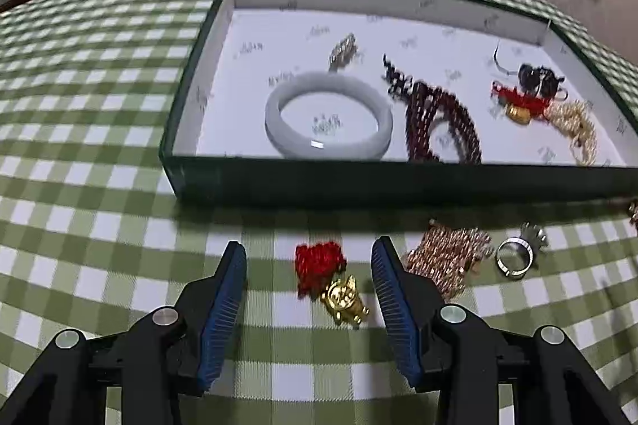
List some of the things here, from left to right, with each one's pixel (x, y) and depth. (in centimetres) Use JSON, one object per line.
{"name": "white jade bangle", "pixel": [291, 144], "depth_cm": 17.0}
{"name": "silver brooch", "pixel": [343, 52], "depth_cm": 23.1}
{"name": "dark red beaded bracelet", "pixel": [423, 102], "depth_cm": 19.8}
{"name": "silver ring", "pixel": [519, 244], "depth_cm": 15.0}
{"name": "red string gold charm", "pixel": [536, 106], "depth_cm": 21.2}

